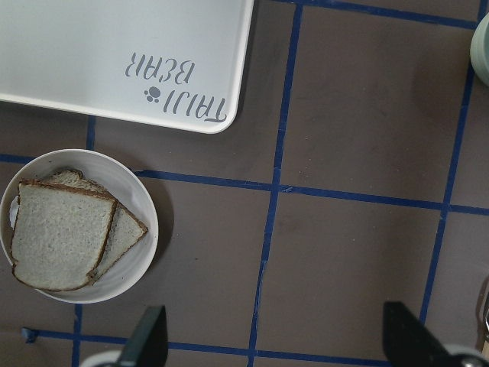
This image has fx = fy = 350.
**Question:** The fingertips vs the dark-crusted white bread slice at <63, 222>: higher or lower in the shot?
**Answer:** lower

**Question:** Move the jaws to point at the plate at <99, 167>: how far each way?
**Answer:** left: 200 mm, up: 51 mm

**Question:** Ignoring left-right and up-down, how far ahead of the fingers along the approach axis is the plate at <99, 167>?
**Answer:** about 299 mm

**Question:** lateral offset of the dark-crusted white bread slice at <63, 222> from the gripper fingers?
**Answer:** left: 241 mm

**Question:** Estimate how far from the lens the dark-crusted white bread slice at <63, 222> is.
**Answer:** about 442 mm

